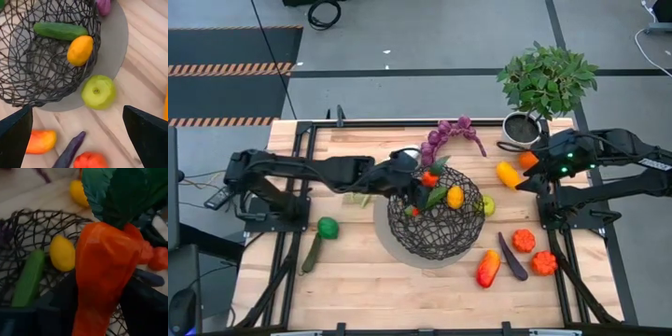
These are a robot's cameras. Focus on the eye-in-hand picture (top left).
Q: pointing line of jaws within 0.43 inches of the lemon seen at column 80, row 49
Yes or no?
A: No
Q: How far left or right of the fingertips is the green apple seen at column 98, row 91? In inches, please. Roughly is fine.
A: 2 inches right to line up with the green apple seen at column 98, row 91.
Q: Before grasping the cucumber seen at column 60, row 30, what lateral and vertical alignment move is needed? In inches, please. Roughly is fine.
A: The offset is 1 inch left and 2 inches up.
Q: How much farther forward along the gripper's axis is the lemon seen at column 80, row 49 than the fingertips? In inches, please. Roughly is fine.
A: 9 inches more.
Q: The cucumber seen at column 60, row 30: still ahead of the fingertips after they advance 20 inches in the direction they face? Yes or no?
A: No
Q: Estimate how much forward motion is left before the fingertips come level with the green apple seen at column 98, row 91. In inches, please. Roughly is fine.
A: I'd say 7 inches.
